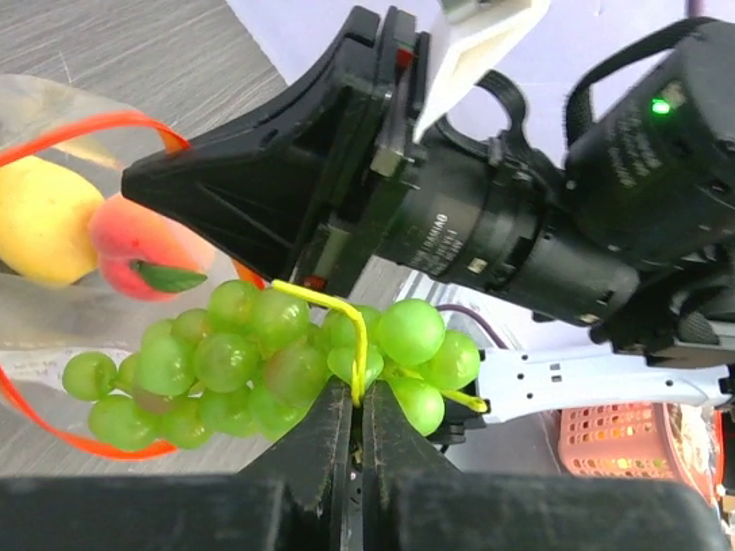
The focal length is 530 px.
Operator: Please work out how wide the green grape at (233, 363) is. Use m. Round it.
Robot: 0.02 m wide.
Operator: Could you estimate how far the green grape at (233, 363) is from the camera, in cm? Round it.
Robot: Approximately 16 cm.
